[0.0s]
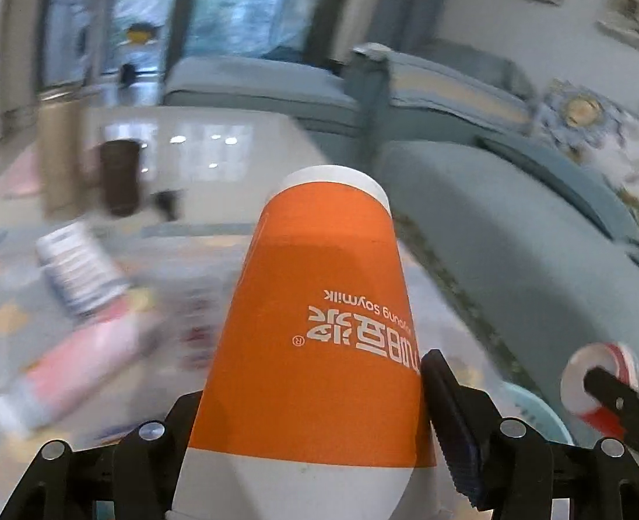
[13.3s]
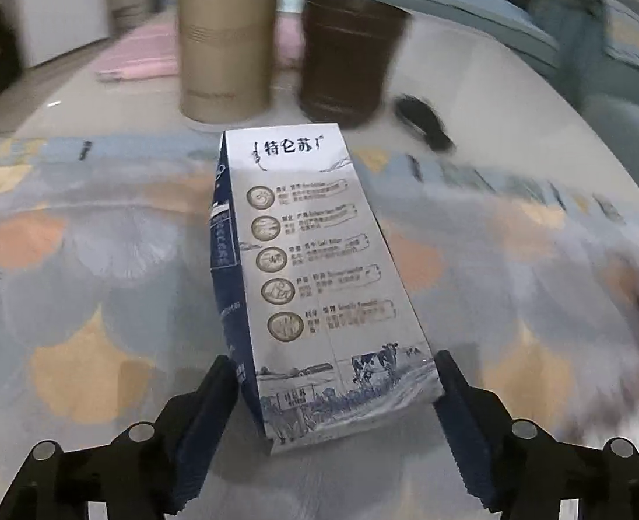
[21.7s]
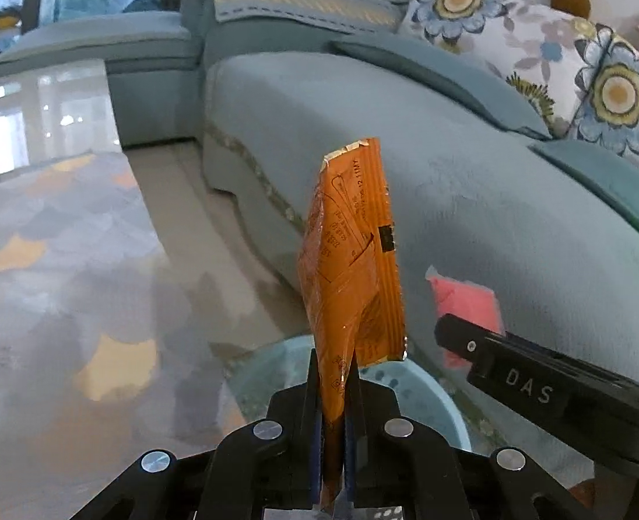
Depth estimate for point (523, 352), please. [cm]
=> 10.5
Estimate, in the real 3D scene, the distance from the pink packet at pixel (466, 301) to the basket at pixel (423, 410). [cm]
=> 23.9
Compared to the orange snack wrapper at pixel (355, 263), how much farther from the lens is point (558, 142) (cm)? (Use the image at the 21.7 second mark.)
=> 46.7
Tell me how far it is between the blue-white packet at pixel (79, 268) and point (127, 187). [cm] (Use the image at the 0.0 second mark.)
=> 16.9
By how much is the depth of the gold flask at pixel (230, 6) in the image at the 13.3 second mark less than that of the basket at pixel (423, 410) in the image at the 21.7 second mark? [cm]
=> 21.7
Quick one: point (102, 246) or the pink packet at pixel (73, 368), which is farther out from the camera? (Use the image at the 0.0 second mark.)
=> point (102, 246)
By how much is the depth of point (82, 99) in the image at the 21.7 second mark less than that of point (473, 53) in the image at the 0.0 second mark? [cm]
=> 113.0
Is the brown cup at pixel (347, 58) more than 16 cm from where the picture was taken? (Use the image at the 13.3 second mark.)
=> yes
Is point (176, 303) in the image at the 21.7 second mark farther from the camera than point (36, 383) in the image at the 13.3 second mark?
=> yes
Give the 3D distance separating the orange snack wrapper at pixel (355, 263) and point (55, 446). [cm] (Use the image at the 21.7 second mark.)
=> 17.3
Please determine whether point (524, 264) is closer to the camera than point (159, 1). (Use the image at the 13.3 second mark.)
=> yes
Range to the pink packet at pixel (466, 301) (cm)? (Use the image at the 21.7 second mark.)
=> 20.1
